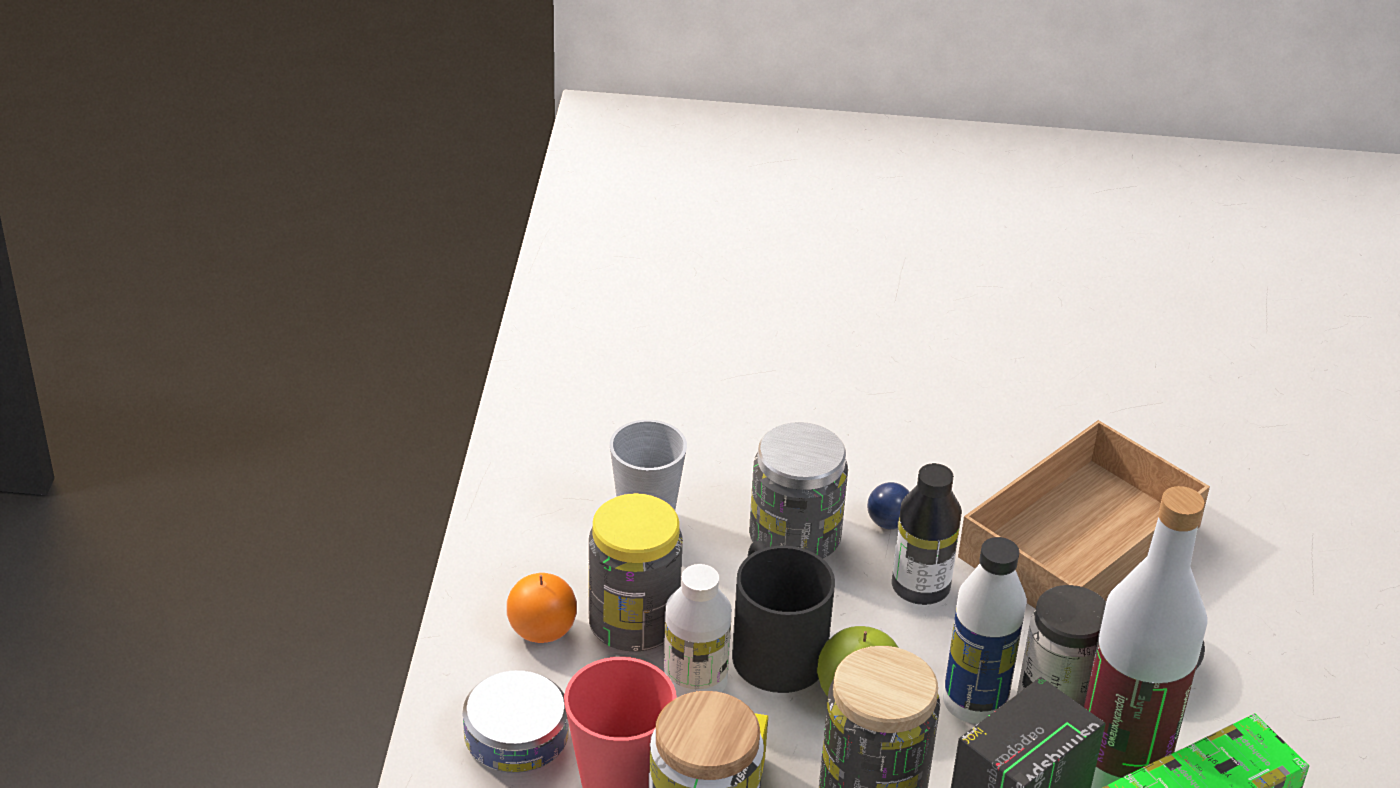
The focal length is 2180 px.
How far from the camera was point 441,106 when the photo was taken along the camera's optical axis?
3794 mm

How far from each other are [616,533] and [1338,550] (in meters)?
0.675

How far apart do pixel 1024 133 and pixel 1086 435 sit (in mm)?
585

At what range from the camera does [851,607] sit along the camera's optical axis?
1.900 m

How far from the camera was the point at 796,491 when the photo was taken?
1882 mm

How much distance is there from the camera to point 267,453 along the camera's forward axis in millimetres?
3079

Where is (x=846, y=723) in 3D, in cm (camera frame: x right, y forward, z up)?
(10.9, 161.9, -24.4)

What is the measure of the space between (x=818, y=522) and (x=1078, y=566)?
0.241 m

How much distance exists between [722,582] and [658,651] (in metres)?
0.101

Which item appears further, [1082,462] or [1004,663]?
[1082,462]

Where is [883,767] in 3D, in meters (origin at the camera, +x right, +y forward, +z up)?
(0.137, 1.626, -0.278)

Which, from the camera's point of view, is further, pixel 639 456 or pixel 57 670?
pixel 57 670

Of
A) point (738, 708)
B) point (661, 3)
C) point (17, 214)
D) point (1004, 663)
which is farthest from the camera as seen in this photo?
point (17, 214)

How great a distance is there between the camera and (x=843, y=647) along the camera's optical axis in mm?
1776

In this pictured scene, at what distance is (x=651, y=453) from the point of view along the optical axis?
195.6 cm

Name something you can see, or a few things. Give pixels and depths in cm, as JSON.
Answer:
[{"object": "jar", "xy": [706, 744], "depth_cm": 159.8}, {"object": "mug", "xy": [776, 636], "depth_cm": 177.8}]

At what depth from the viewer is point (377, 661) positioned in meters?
2.779

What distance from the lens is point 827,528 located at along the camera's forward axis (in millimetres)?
1916
